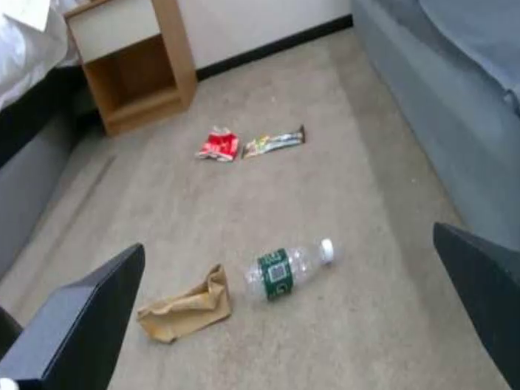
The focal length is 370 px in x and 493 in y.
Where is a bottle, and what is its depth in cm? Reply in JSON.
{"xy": [279, 270], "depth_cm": 68.1}
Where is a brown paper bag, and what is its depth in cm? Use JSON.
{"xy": [171, 318], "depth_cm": 70.8}
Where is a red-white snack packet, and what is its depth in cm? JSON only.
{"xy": [221, 146], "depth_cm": 122.0}
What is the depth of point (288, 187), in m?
0.972
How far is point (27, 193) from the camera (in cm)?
127.1
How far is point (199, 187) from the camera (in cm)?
112.2
